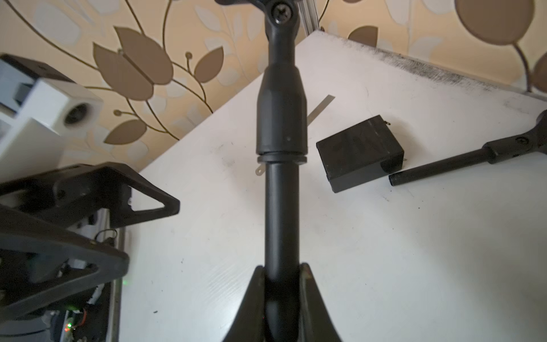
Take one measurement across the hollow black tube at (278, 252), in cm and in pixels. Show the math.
Physical size ≈ 1.4 cm
Opposite edges: (265, 252), (298, 252)
Apparent size = 298 − 265 = 33 px
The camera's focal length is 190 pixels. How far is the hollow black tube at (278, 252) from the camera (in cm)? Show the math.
Distance = focal length × physical size / apparent size = 190 × 1.4 / 33 = 8.1 cm
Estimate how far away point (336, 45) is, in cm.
47.0
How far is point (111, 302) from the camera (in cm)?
35.3
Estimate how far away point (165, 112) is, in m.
0.560
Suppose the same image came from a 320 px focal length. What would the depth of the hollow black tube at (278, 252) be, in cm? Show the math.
Distance = focal length × physical size / apparent size = 320 × 1.4 / 33 = 13.6 cm
